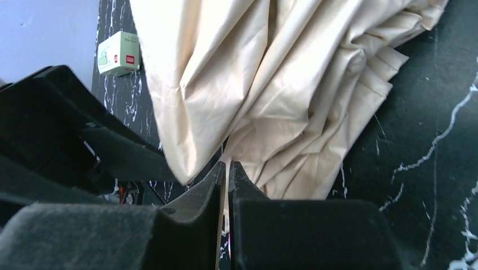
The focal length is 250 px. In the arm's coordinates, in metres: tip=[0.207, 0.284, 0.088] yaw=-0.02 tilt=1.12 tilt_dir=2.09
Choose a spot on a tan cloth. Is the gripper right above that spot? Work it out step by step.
Tan cloth: pixel (271, 70)
Going straight down, the gripper lands at: (259, 162)
Gap right in the image ~ 0.038 m
Gap up in the image ~ 0.050 m
Image right, in the arm's axes = (cos(yaw), sin(yaw)) = (cos(-0.02), sin(-0.02)) = (1.000, -0.020)
Image up, in the arm's axes = (-sin(yaw), cos(yaw)) = (0.020, 1.000)
Move = gap right * image right + gap up * image up = 0.038 * (1.000, -0.020) + 0.050 * (0.020, 1.000) = (0.039, 0.049) m
New position = tip + move = (0.207, 0.284) + (0.039, 0.049) = (0.246, 0.333) m
Length of the move = sqrt(0.039**2 + 0.049**2) = 0.063 m
Lined up (within 0.02 m)? 0.063 >= 0.02, so no
